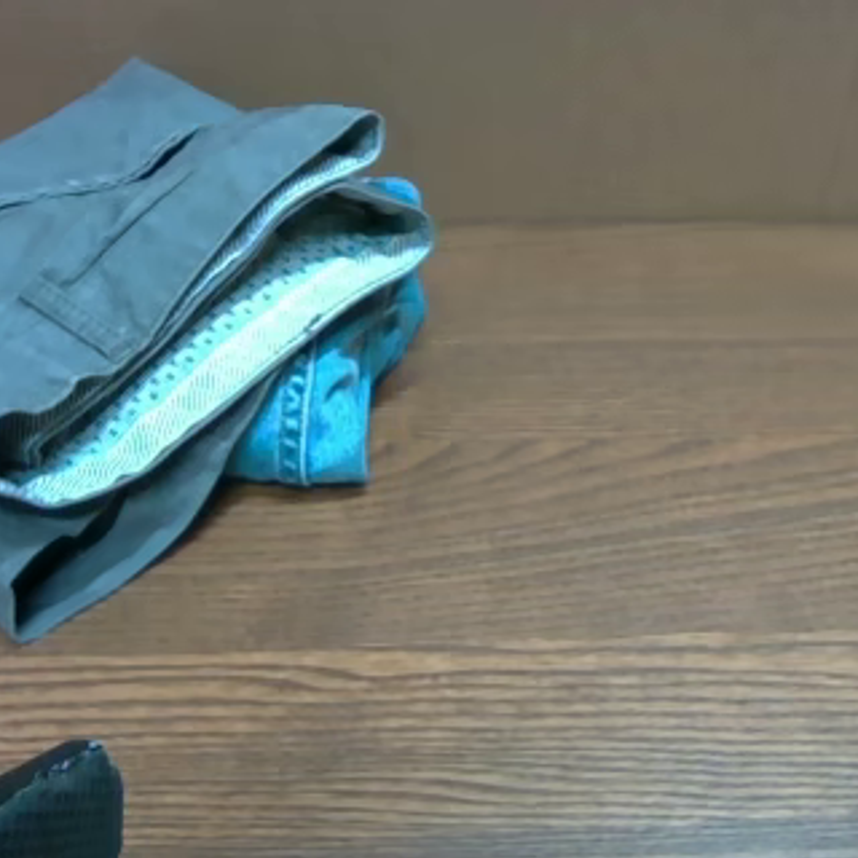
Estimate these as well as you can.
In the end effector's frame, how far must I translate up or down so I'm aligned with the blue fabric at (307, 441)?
Down 7.0 centimeters
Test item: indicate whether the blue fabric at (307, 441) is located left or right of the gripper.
Left
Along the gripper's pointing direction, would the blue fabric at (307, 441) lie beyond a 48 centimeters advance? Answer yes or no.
No
